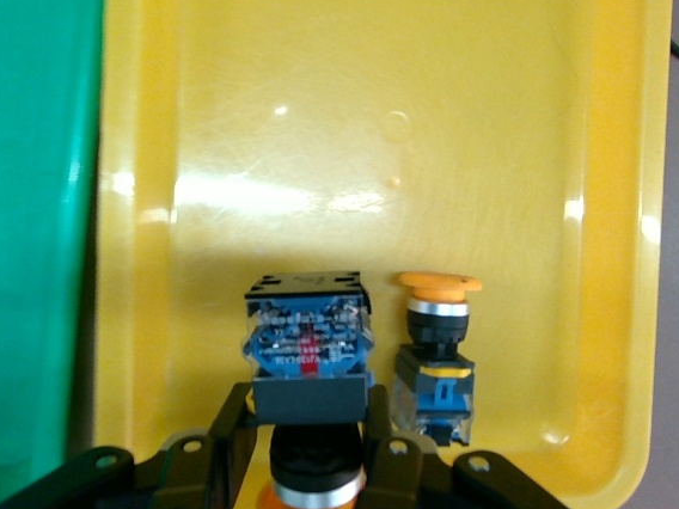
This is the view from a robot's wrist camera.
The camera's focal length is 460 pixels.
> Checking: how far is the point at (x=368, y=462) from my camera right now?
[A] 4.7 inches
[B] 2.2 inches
[A] 4.7 inches
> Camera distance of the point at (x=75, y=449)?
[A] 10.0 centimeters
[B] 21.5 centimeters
[B] 21.5 centimeters
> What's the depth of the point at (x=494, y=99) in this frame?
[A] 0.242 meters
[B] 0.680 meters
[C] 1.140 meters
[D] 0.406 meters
[A] 0.242 meters
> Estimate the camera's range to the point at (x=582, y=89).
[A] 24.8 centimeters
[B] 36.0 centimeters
[A] 24.8 centimeters
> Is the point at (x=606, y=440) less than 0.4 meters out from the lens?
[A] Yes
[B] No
[A] Yes
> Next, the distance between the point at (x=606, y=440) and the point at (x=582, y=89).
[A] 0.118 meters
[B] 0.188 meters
[B] 0.188 meters
